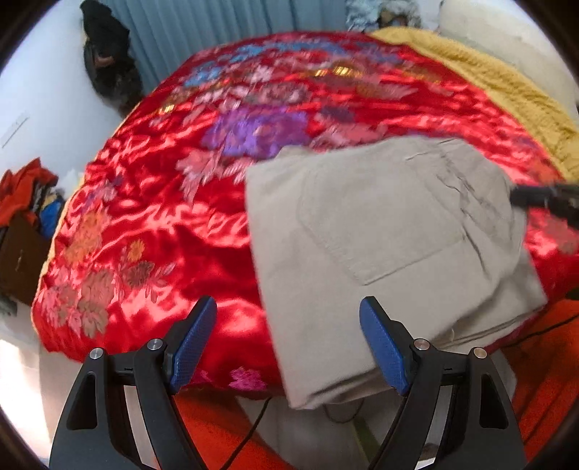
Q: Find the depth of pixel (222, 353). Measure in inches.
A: Pixel (222, 353) sits about 6.5 in away.
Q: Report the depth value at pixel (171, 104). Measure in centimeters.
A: The camera is 50.1 cm from pixel (171, 104).
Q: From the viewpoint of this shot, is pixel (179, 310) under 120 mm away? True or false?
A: False
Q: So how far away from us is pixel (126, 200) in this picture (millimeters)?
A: Looks like 296 mm.
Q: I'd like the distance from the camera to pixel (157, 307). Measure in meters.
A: 0.181 m, roughly.
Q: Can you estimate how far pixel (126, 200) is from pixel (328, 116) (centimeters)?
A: Somewhere around 37.0 cm.
